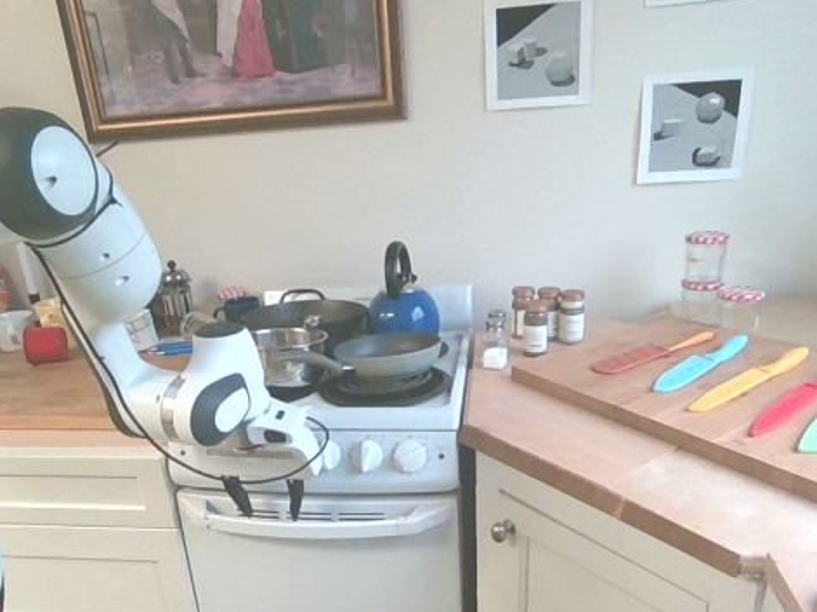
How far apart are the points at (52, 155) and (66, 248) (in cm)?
15.0
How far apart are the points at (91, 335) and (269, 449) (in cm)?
32.0
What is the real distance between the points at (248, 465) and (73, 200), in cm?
56.5
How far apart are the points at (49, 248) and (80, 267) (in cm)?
3.2
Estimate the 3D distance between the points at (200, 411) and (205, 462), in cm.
23.3
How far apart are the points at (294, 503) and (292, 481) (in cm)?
4.8
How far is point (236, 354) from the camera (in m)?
0.907
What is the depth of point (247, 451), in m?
1.026
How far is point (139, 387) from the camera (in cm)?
88.1
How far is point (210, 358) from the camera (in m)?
0.882
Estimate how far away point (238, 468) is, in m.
1.048
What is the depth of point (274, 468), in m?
1.028
